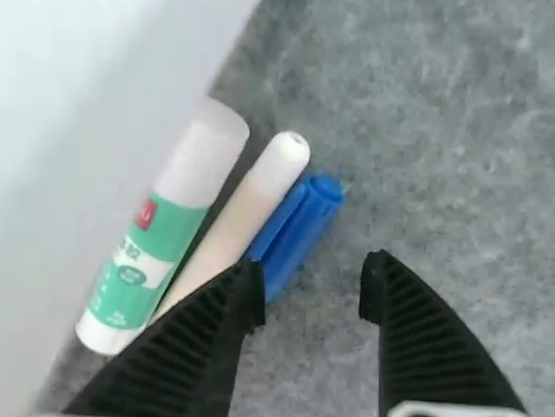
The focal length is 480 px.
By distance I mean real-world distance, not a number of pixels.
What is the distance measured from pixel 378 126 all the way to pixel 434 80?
0.055 feet

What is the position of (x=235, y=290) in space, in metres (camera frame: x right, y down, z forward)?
(-0.010, 0.020, 0.118)

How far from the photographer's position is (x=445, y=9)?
0.105 meters

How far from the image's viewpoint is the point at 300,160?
0.123m

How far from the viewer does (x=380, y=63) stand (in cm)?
11.2

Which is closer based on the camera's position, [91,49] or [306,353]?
[91,49]

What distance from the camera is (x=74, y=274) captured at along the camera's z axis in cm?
14.9

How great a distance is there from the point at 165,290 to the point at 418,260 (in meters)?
0.075

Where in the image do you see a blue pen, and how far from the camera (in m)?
[296, 228], 0.135 m

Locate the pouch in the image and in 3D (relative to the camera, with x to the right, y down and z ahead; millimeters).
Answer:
(85, 75), at (-47, -32, 119)

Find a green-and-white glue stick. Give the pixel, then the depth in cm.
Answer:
(159,245), 12.7 cm

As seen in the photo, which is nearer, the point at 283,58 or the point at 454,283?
the point at 283,58

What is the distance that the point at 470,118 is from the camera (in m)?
0.117

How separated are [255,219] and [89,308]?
0.054 metres

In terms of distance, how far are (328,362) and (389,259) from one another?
0.052m

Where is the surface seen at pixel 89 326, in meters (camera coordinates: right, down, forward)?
(-0.053, 0.033, 0.139)

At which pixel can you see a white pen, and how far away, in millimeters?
(258, 192), 128 millimeters

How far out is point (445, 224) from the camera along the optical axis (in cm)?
13.1

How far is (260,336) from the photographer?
0.514 feet

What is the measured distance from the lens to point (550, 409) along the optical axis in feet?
0.533

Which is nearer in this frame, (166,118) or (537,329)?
(166,118)
